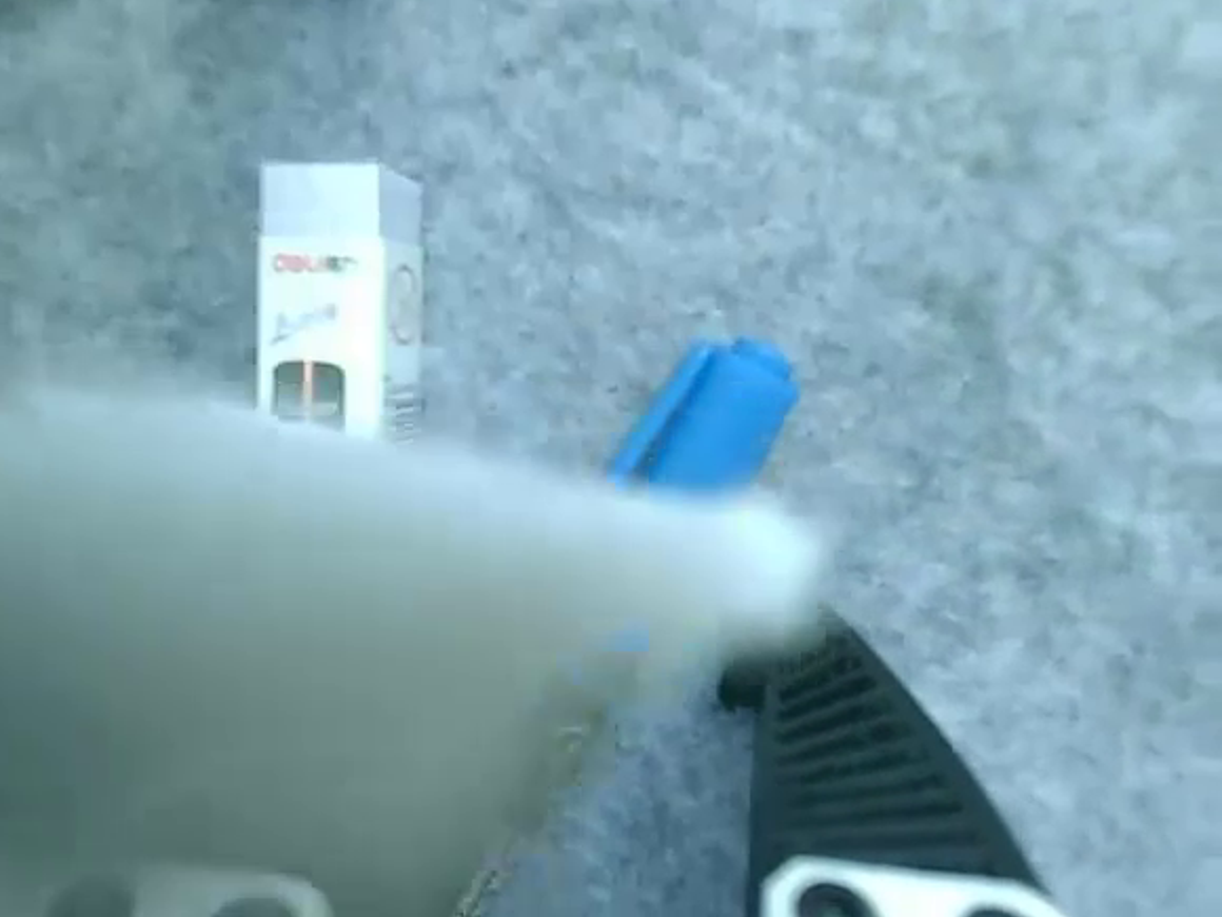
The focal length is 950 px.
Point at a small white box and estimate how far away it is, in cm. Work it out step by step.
Position in the image: (342, 302)
Endpoints: (339, 163), (339, 428)
Span in pixels = 428 − 163 = 265 px
Actual span ≈ 3.1 cm
Depth = focal length × actual span / span in pixels = 950 × 3.1 / 265 = 11.1 cm
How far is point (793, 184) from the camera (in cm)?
11.2
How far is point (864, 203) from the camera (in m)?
0.110
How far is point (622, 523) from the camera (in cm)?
12.2
